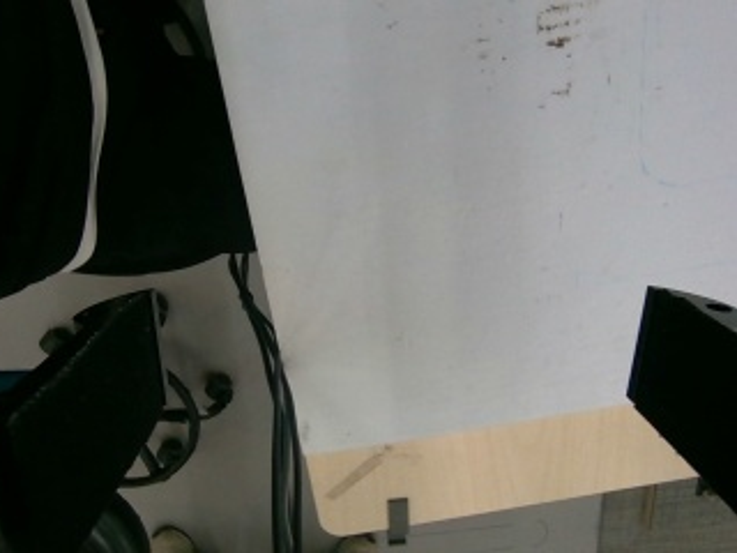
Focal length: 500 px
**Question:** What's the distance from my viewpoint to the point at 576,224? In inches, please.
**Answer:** 15.7 inches

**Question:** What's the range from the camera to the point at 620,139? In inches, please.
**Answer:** 15.0 inches

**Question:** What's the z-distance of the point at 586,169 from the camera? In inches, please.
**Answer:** 15.2 inches

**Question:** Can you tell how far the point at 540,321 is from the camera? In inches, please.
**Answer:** 16.6 inches

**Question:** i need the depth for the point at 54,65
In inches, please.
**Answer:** 14.1 inches

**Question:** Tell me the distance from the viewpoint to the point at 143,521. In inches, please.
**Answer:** 48.6 inches

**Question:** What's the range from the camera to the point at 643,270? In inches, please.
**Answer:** 16.4 inches

